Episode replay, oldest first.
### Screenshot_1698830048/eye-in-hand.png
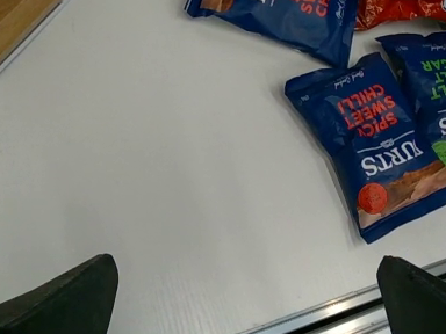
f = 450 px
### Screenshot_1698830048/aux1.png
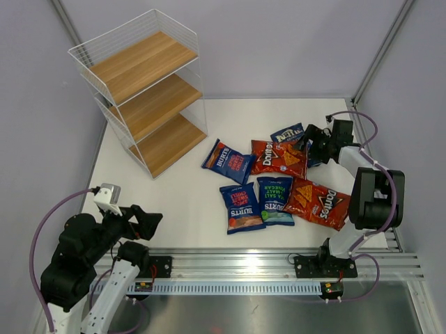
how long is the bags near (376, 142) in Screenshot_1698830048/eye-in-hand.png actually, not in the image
About 17.8 cm, I think.
